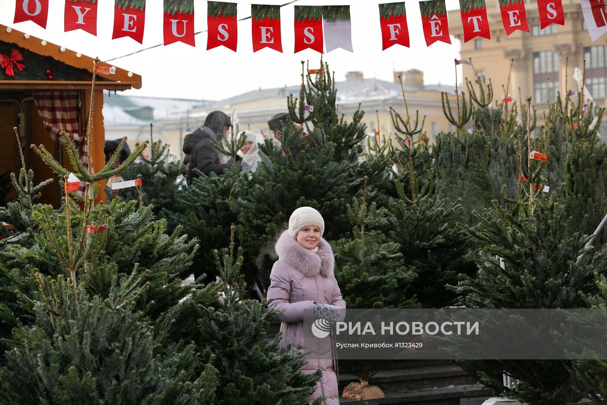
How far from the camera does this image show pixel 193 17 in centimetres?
901

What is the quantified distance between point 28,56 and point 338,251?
16.4ft

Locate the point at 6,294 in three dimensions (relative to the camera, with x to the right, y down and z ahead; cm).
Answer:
(-172, 53, 479)

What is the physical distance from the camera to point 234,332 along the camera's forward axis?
4836 mm

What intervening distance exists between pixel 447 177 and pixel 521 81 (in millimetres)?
64985

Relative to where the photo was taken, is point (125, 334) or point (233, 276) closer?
point (125, 334)

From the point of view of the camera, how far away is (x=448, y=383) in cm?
723

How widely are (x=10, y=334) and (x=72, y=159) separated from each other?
3.46 ft

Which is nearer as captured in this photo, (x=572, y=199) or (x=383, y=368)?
(x=383, y=368)

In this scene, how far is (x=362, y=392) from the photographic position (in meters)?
6.68

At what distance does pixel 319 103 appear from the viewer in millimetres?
9672

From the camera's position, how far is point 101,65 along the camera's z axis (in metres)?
9.64

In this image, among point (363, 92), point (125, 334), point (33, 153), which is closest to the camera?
point (125, 334)

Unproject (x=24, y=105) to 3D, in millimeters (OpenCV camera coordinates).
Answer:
(-4050, -1408, 12023)

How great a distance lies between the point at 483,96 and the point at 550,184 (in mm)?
3034

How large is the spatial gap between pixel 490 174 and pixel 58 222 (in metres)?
6.59

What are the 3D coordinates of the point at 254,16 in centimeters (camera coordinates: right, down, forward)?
(-55, -209, 934)

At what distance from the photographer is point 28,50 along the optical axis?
9.62m

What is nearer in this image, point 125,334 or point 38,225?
point 125,334

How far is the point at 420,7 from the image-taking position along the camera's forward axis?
30.9 feet

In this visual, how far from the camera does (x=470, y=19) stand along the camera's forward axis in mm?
9367

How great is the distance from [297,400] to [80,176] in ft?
5.83

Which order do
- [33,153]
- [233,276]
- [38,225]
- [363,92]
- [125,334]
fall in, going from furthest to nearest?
[363,92]
[33,153]
[38,225]
[233,276]
[125,334]
